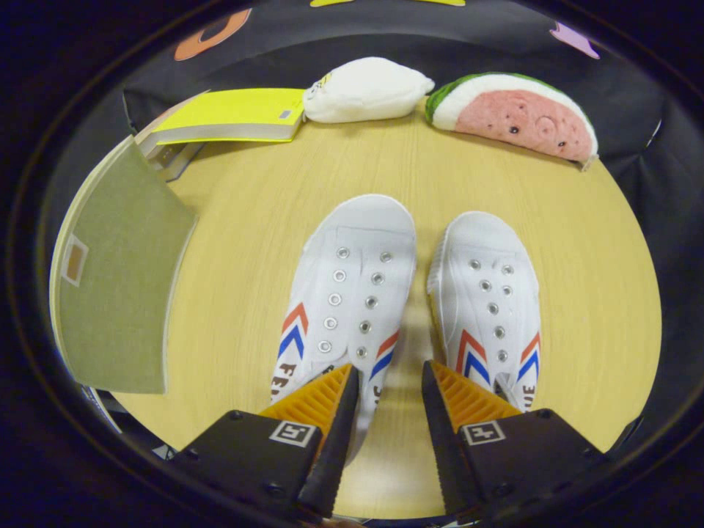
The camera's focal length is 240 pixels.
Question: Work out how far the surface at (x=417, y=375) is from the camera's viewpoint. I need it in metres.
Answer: 0.155

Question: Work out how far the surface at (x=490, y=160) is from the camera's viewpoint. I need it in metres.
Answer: 0.240

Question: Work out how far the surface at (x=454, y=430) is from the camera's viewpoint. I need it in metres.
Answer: 0.063

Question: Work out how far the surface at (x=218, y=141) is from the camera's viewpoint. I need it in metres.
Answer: 0.344

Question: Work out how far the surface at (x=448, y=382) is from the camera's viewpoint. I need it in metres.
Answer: 0.107

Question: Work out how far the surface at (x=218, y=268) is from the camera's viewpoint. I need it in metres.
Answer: 0.216

